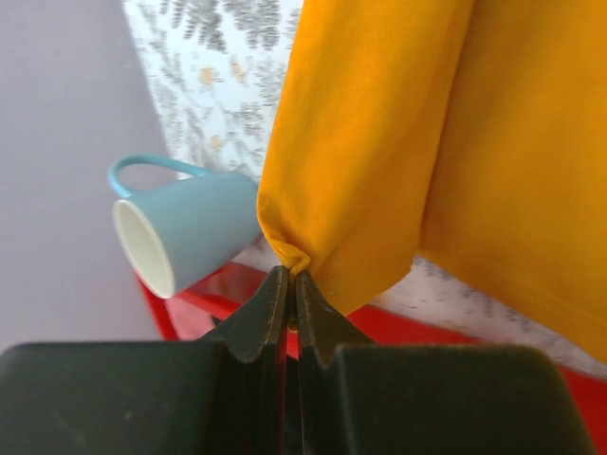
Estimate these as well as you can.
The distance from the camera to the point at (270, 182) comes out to 14 cm.
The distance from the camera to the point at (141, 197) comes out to 27 cm.
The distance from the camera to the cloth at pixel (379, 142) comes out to 14 cm.
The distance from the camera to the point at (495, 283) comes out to 20 cm.
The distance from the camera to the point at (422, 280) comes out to 24 cm.
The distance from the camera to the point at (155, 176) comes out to 43 cm.
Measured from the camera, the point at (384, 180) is 16 cm away.
